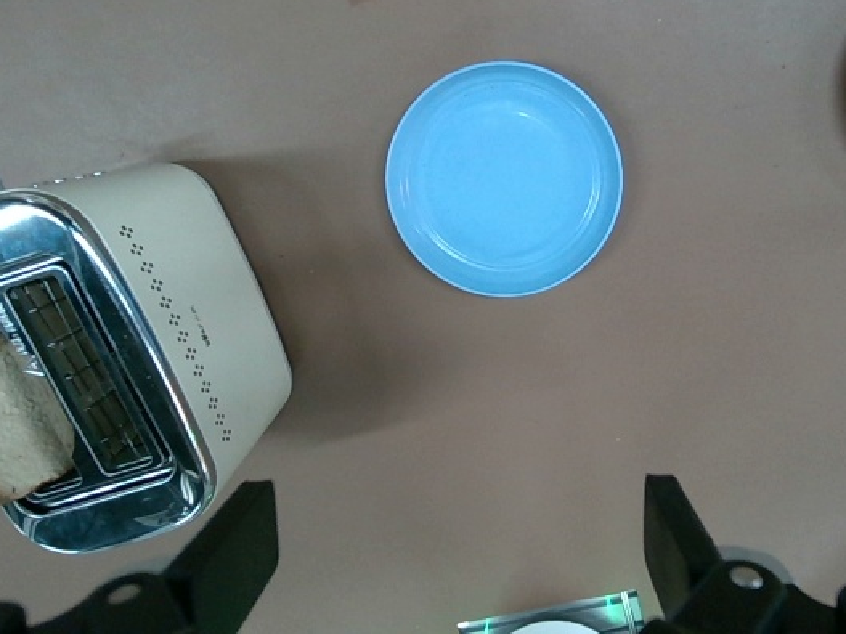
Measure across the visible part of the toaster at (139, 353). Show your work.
Real size ≈ 26.3 cm
Edges: (124, 170), (155, 535)
Size in pixels = sqrt((155 - 124)^2 + (535 - 170)^2) = 366 px
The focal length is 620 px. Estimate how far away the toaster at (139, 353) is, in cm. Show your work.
Depth = focal length * real size / size in pixels = 620 * 26.3 / 366 = 44.6 cm
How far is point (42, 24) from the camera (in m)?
0.514
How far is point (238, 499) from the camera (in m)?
0.137
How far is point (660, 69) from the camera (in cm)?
52.0
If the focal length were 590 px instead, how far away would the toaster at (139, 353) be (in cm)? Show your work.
Depth = focal length * real size / size in pixels = 590 * 26.3 / 366 = 42.4 cm
